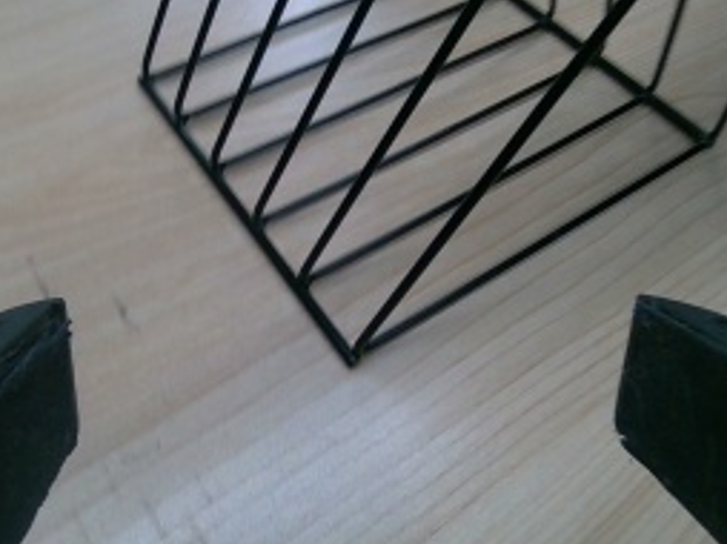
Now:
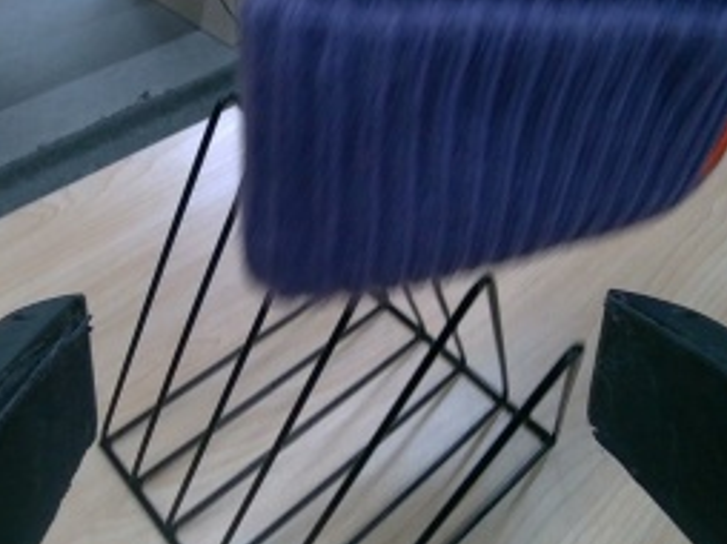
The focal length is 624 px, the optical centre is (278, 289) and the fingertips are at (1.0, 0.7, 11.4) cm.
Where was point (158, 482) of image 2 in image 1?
[200, 124]
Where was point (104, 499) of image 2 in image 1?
[140, 134]
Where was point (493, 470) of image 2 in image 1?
[628, 161]
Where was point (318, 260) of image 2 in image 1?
out of view
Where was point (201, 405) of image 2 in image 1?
[234, 68]
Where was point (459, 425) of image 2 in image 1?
[589, 112]
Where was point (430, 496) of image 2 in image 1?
[546, 179]
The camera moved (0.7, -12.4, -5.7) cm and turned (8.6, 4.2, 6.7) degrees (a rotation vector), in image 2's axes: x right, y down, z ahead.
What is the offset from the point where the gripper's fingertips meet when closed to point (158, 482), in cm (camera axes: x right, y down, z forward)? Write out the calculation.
Same point in image 1: (200, 124)
Lens distortion: small
Without the rotation = (200, 124) rotated by (-8.6, -4.2, -6.7) degrees = (143, 232)
Shift in y = 232 - 482 = -250 px
Pixels from centre = 232 - 289 = -57 px
Depth = (focal length · move down - pixels from centre · move ahead) / shift = (624 · (-12.4) - (-57) · (-5.7)) / (-250) = (-7737.6 - 324.9) / (-250) = -8062.5 / (-250) = 32.2 cm
Right of the camera = (x - centre x) · depth / focal length = (158 - 278) · 32.2 / 624 = -6.2 cm
Down from the camera = (y - centre y) · depth / focal length = (482 - 289) · 32.2 / 624 = 10.0 cm
From the fingertips = (right, down, depth) - fingertips = (-6.2, 10.0, 32.2) - (1.0, 0.7, 11.4) = (-7.2, 9.3, 20.8) cm
Between the fingers? no
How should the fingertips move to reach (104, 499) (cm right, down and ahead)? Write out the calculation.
Same point in image 1: (140, 134)
Lens distortion: small
Without the rotation = (140, 134) rotated by (-8.6, -4.2, -6.7) degrees = (83, 248)
Shift in y = 248 - 499 = -251 px
Pixels from centre = 248 - 289 = -41 px
Depth = (focal length · move down - pixels from centre · move ahead) / shift = (624 · (-12.4) - (-41) · (-5.7)) / (-251) = (-7737.6 - 233.7) / (-251) = -7971.3 / (-251) = 31.8 cm
Right of the camera = (x - centre x) · depth / focal length = (104 - 278) · 31.8 / 624 = -8.9 cm
Down from the camera = (y - centre y) · depth / focal length = (499 - 289) · 31.8 / 624 = 10.7 cm
From the fingertips = (right, down, depth) - fingertips = (-8.9, 10.7, 31.8) - (1.0, 0.7, 11.4) = (-9.9, 10.0, 20.4) cm
Between the fingers? no
